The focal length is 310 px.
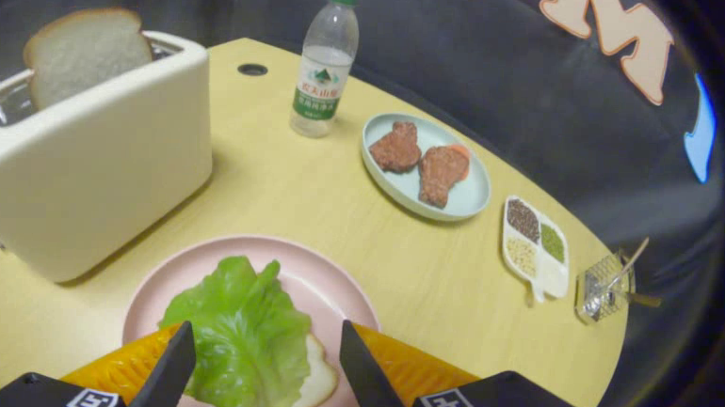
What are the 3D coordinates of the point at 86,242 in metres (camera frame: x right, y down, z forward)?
(-0.215, 0.036, 0.171)

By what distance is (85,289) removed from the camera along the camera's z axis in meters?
0.181

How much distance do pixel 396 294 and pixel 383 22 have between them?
0.629 m

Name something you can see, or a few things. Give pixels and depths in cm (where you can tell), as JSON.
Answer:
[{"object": "cream toaster", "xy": [84, 157], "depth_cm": 13.0}, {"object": "water bottle", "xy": [326, 64]}, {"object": "small clear holder", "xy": [604, 287]}, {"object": "green lettuce leaf", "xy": [245, 336]}, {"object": "pink plate", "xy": [329, 280], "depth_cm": 26.4}, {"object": "pale blue plate", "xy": [470, 197], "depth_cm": 43.7}]

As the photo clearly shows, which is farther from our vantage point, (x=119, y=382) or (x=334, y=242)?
(x=334, y=242)

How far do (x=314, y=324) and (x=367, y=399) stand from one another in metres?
0.158

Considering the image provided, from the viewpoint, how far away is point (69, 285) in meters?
0.174

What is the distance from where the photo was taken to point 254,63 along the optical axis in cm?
52.5

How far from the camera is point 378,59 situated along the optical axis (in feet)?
2.139

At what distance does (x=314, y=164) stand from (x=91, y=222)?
0.271 m

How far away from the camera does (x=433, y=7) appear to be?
0.520m

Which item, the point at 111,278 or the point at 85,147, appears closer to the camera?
the point at 85,147

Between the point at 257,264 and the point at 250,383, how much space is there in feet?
0.416

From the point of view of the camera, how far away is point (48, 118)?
3.75 inches

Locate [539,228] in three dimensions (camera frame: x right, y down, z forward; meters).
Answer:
(0.299, 0.045, 0.451)

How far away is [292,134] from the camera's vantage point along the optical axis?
412 millimetres

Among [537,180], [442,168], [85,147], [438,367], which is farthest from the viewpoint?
[537,180]

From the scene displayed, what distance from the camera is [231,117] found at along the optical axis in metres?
0.397
